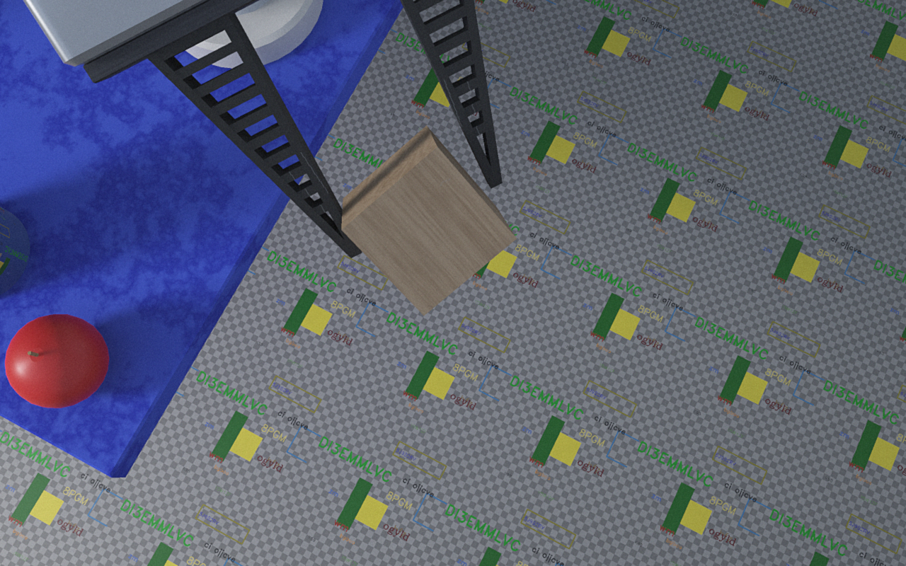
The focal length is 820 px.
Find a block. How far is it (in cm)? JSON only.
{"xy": [425, 221], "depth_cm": 25.2}
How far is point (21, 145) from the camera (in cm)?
65.1
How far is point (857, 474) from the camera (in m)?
1.236
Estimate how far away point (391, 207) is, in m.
0.249
